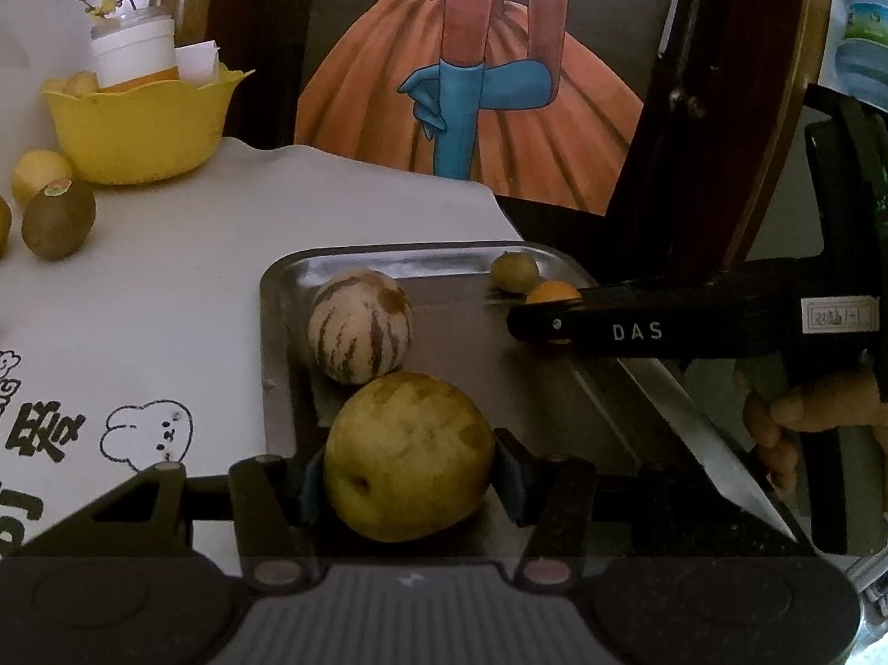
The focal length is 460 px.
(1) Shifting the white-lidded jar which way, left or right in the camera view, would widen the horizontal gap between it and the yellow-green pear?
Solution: left
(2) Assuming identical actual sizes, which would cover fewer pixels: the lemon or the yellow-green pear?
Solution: the lemon
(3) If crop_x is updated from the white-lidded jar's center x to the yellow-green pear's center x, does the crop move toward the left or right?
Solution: right
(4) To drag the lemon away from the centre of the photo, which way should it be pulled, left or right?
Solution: left
